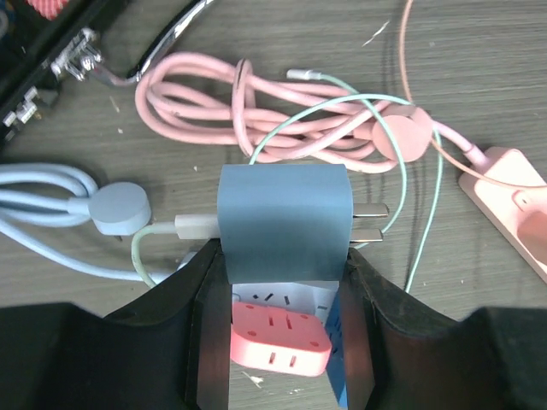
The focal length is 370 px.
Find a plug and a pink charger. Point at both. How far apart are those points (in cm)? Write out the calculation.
Plug: at (116, 207), depth ≈ 24.1 cm
Pink charger: at (279, 341), depth ≈ 21.8 cm
Gap in the image plane ≈ 13.4 cm
Depth gap = 24.1 − 21.8 = 2.3 cm
Straight-line distance = √(gap in the image plane² + depth gap²) = √(13.4² + 2.3²) = 13.6 cm
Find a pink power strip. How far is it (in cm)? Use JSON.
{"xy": [506, 205], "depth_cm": 27.6}
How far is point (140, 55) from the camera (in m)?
0.242
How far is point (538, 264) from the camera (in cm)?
29.6
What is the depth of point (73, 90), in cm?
24.3
